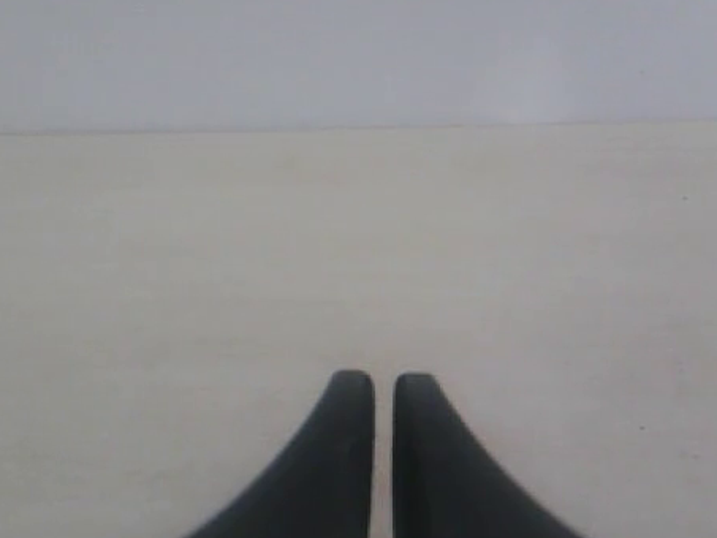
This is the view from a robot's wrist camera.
What's the depth of the point at (284, 190) in this frame? Measure in mm. -> 597
For this image, determine the depth of the point at (117, 121). Measure in mm. -> 677
Give me the depth of the point at (30, 233). Measure in mm. -> 556
Depth-wise, the point at (163, 378) or the point at (671, 143): which comes first? -> point at (163, 378)
How far is the point at (326, 358) from me, looking through this camera? Measure in mm. -> 430
